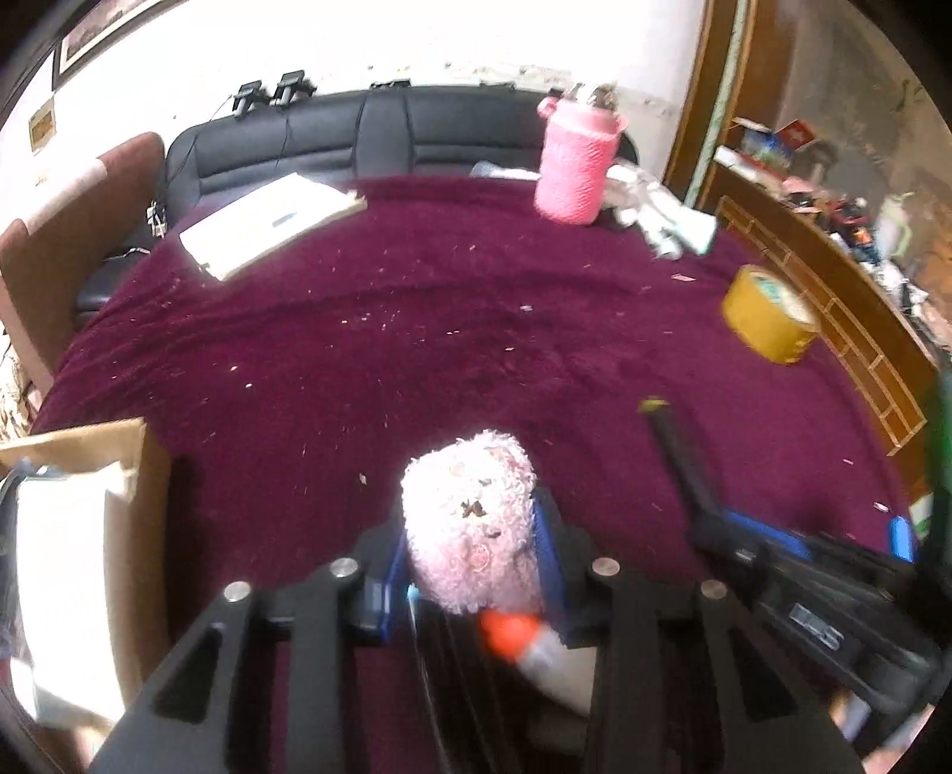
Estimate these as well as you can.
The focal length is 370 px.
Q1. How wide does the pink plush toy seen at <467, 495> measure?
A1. About 3.6 cm.

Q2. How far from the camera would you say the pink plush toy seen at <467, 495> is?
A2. Somewhere near 10.2 cm.

